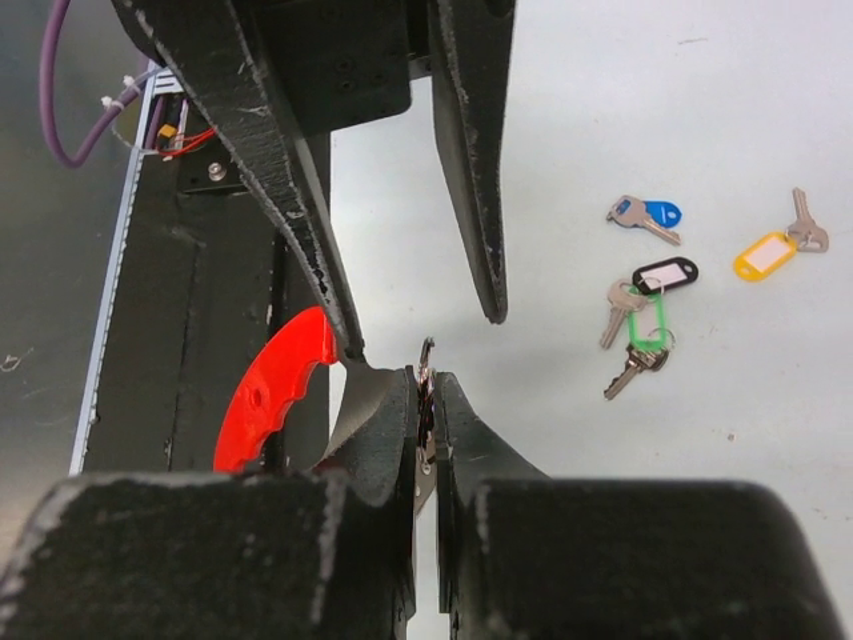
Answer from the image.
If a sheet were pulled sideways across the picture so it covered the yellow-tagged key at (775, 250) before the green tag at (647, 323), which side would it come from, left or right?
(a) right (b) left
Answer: a
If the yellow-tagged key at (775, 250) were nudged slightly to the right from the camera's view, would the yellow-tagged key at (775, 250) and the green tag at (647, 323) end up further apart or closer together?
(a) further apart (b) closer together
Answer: a
